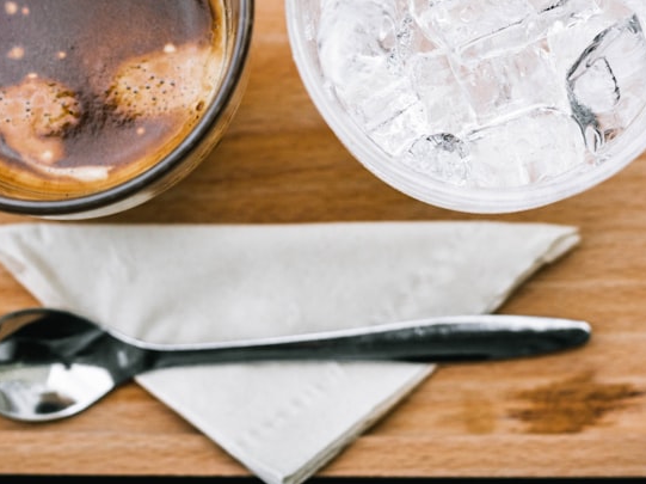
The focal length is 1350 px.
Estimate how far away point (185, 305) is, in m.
0.338
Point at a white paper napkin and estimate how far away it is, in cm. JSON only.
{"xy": [274, 302], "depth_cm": 33.7}
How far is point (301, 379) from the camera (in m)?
0.337
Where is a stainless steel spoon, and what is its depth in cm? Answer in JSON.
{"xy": [103, 361], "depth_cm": 33.7}
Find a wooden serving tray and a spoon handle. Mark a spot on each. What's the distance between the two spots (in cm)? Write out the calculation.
Wooden serving tray: at (285, 165), depth ≈ 33.7 cm
Spoon handle: at (394, 343), depth ≈ 33.3 cm
Difference across the image ≈ 5.1 cm
Depth difference = 33.7 − 33.3 = 0.4 cm
Distance = √(difference across the image² + depth difference²) = √(5.1² + 0.4²) = 5.1 cm
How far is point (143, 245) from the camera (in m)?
0.337
